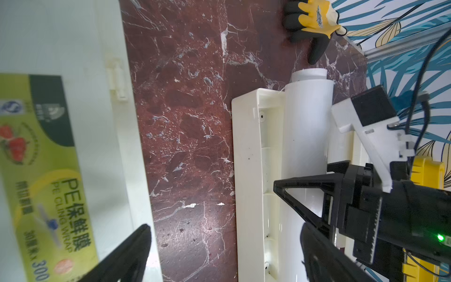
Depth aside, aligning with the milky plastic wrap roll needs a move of 0.098 m right and 0.053 m up.
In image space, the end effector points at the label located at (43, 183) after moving up.
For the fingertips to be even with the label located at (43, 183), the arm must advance 0.006 m.
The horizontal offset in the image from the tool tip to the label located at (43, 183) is 0.102 m left.
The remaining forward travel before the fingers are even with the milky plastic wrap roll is 0.124 m.
